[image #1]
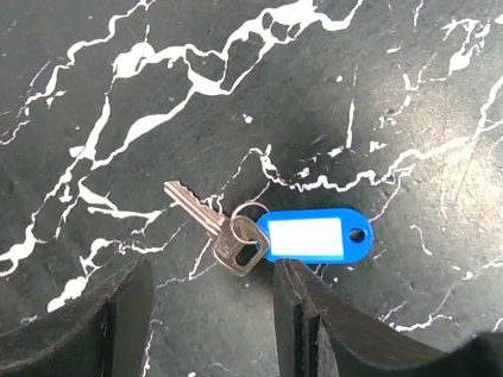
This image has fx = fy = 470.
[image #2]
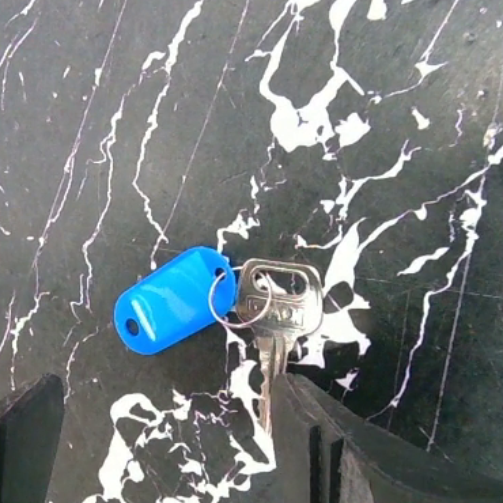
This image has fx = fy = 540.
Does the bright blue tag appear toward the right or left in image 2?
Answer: left
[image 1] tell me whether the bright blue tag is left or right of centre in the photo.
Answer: right
